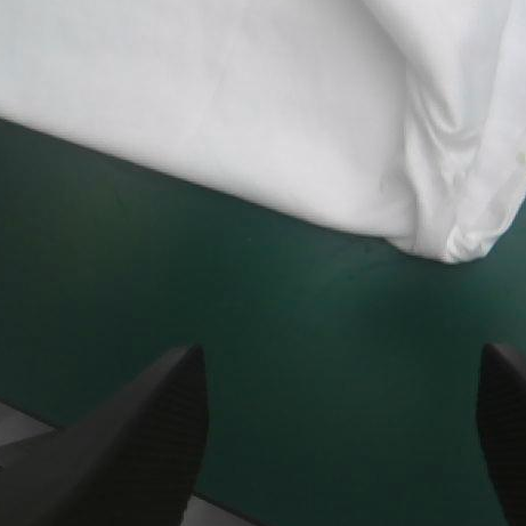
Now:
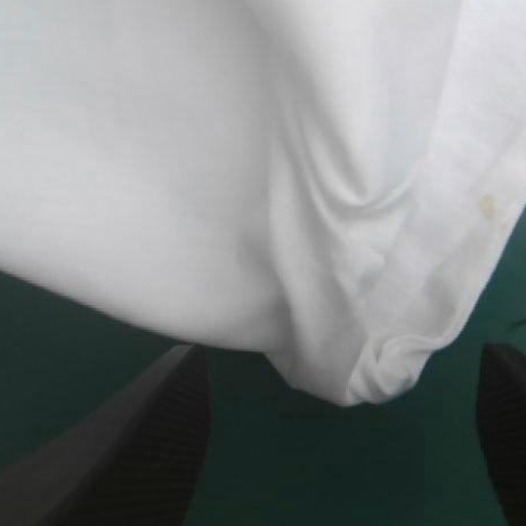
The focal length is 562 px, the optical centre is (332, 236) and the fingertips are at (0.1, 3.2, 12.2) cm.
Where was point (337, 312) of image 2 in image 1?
[442, 195]
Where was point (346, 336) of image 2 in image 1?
[447, 209]
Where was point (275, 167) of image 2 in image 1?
[408, 125]
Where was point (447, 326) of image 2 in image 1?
[501, 224]
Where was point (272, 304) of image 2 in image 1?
[405, 205]
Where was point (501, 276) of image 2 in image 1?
out of view
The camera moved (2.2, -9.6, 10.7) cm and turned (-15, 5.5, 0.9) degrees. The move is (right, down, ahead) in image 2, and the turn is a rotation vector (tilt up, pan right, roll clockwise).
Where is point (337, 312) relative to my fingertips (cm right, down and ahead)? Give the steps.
Match in image 1: (442, 195)
Lens distortion: small
Without the rotation = (442, 195) rotated by (15, -5.5, -0.9) degrees = (389, 41)
Shift in y = 41 - 312 = -271 px
Pixels from centre = 41 - 236 = -195 px
Depth = (focal length * move down - pixels from centre * move ahead) / shift = (562 * (-9.6) - (-195) * 10.7) / (-271) = (-5395.2 - (-2086.5)) / (-271) = -3308.7 / (-271) = 12.2 cm
Right of the camera = (x - centre x) * depth / focal length = (337 - 332) * 12.2 / 562 = 0.1 cm
Down from the camera = (y - centre y) * depth / focal length = (312 - 236) * 12.2 / 562 = 1.6 cm
Offset = (right, down, depth) - fingertips = (0.1, 1.6, 12.2) - (0.1, 3.2, 12.2) = (0.0, -1.6, 0.0) cm
Would closing now pinch that exact spot? maybe
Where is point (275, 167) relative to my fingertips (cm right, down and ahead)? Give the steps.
Match in image 1: (408, 125)
Lens distortion: small
Without the rotation = (408, 125) rotated by (15, -5.5, -0.9) degrees = (355, -39)
Shift in y = -39 - 167 = -206 px
Pixels from centre = -39 - 236 = -275 px
Depth = (focal length * move down - pixels from centre * move ahead) / shift = (562 * (-9.6) - (-275) * 10.7) / (-206) = (-5395.2 - (-2942.5)) / (-206) = -2452.7 / (-206) = 11.9 cm
Right of the camera = (x - centre x) * depth / focal length = (275 - 332) * 11.9 / 562 = -1.2 cm
Down from the camera = (y - centre y) * depth / focal length = (167 - 236) * 11.9 / 562 = -1.5 cm
Offset = (right, down, depth) - fingertips = (-1.2, -1.5, 11.9) - (0.1, 3.2, 12.2) = (-1.3, -4.7, -0.3) cm
Would closing now pinch that exact spot? no
